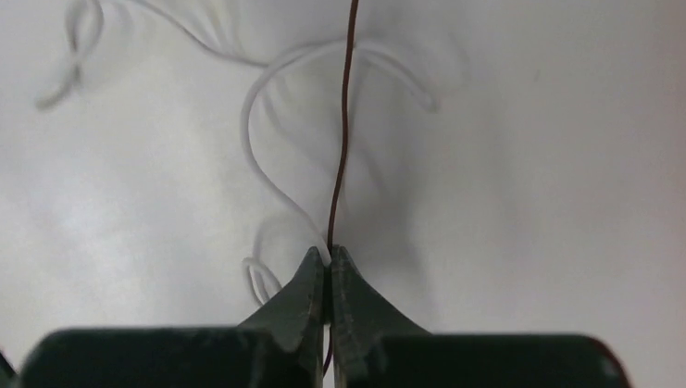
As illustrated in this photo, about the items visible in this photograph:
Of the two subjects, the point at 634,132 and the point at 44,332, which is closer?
the point at 634,132

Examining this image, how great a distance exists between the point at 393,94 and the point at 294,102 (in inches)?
1.28

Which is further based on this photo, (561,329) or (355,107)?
(561,329)

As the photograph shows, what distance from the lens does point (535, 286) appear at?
0.152 meters

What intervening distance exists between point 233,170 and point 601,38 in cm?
12.6

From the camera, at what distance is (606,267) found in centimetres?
15.0

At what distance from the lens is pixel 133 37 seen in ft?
0.412

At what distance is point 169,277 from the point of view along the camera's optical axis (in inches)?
5.93

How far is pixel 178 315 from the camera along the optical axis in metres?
0.156

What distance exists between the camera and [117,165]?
13.8cm

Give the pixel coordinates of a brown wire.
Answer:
(345, 119)

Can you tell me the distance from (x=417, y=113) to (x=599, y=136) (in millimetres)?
62

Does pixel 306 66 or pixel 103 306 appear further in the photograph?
pixel 103 306

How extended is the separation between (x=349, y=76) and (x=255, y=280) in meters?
0.082

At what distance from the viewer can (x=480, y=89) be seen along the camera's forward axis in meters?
0.131

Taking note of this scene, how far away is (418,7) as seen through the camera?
124mm

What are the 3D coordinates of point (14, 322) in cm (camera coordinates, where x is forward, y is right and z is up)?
(15.7, -13.7, -5.3)

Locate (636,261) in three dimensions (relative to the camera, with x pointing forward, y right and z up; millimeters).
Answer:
(149, 109, -25)
